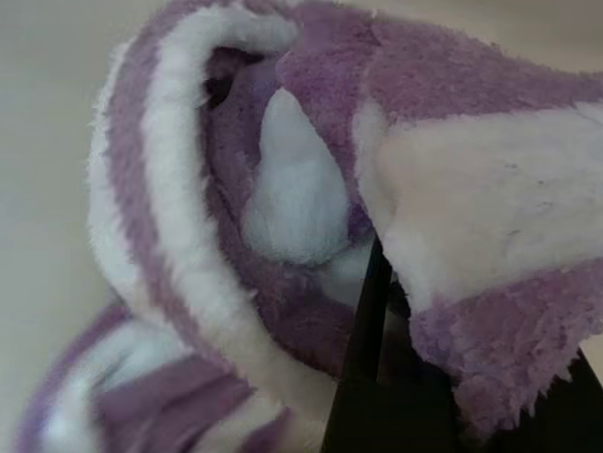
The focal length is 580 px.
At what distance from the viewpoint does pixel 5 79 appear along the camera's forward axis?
0.21 metres

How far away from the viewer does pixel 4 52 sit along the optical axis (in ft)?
0.70

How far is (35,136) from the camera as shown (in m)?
0.22

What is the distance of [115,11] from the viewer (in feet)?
0.74

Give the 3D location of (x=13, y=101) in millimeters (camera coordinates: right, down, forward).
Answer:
(-97, -43, 214)

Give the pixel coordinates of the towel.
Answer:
[389,202]

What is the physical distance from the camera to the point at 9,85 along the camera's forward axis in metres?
0.21

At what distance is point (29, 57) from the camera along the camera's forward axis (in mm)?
216

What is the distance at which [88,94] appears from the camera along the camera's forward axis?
0.730 ft

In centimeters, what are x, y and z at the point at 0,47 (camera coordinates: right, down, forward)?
(-10.1, -6.1, 21.2)

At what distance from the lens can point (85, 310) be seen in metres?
0.22
